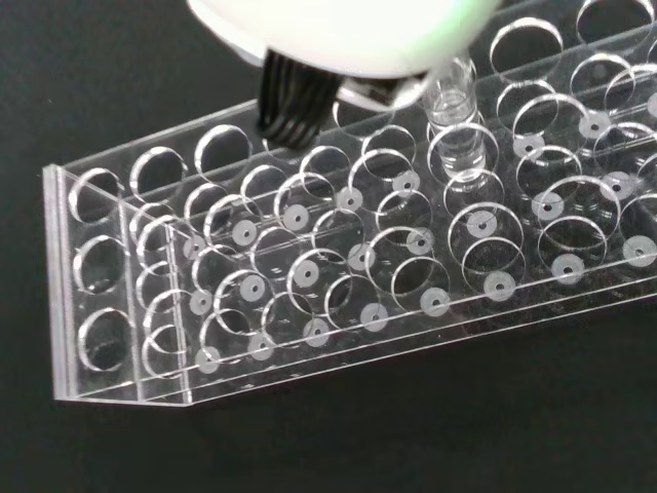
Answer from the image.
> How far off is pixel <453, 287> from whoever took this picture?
23.7 cm
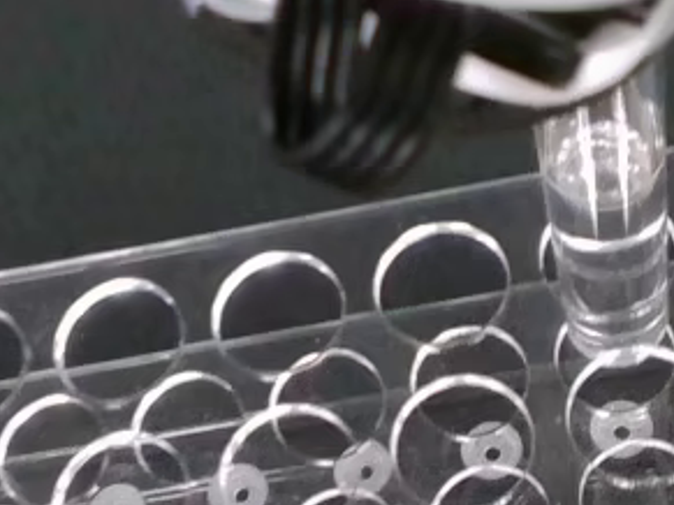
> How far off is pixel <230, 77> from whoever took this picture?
31.2 cm
